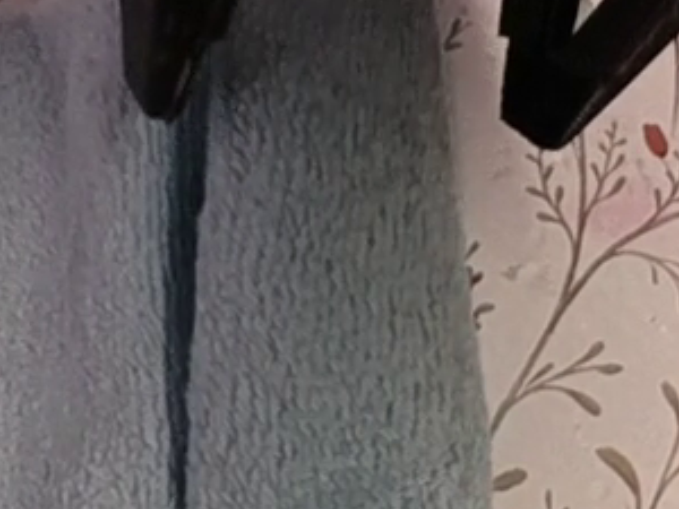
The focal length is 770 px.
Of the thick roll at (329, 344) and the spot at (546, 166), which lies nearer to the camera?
The thick roll at (329, 344).
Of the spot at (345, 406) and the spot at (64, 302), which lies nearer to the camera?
The spot at (345, 406).
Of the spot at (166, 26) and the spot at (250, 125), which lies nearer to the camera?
The spot at (166, 26).
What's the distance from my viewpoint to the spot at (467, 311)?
0.106 metres.
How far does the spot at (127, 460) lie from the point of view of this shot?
0.097 metres.
